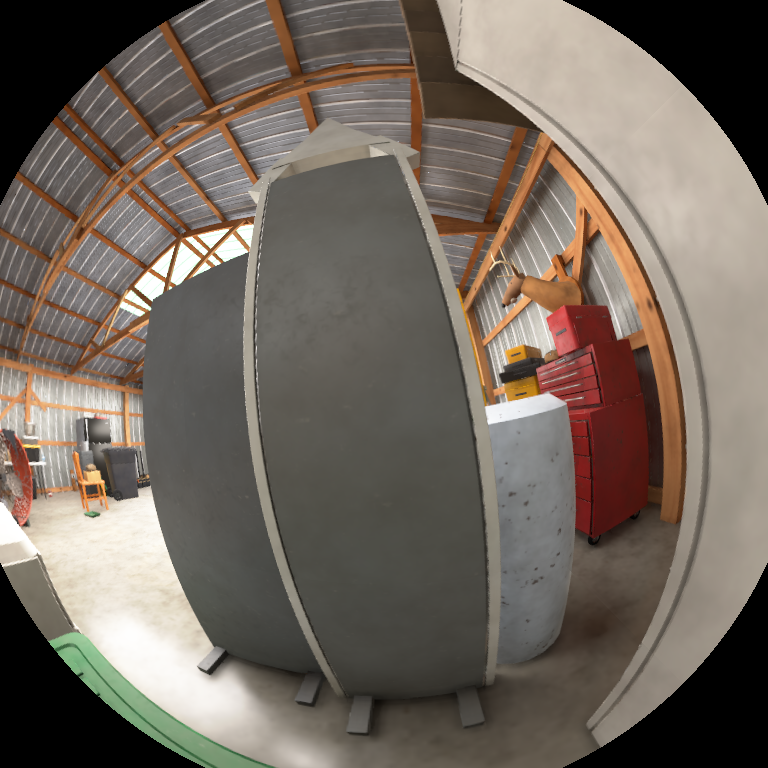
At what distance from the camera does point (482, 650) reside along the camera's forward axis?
1.218 ft

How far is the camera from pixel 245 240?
3.238 m

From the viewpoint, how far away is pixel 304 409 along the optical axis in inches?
19.56

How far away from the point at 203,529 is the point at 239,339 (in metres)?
0.607

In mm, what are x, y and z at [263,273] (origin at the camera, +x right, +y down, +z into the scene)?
(-305, -280, 556)

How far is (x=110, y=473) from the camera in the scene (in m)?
2.530

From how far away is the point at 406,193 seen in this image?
567 millimetres

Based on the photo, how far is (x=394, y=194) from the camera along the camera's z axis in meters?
0.569

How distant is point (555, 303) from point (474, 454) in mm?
1654

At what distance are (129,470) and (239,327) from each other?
5.204 meters

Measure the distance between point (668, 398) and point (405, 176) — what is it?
5.238 feet

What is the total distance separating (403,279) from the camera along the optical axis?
1.720 ft

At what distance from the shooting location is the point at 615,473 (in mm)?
879

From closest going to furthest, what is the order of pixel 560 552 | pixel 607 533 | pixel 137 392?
1. pixel 560 552
2. pixel 607 533
3. pixel 137 392

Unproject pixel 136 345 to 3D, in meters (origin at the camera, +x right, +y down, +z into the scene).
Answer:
(-5.937, -0.924, 4.020)

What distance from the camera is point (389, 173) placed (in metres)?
0.586

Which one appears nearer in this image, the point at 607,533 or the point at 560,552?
the point at 560,552

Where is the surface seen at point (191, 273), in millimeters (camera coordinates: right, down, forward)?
(-2552, -1465, 2486)

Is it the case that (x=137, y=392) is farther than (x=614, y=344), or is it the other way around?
(x=137, y=392)

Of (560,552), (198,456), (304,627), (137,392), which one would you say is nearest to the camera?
(304,627)

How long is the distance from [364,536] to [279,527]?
0.629 feet

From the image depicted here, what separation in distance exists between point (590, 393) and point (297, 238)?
4.849 ft

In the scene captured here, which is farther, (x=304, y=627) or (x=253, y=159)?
(x=253, y=159)
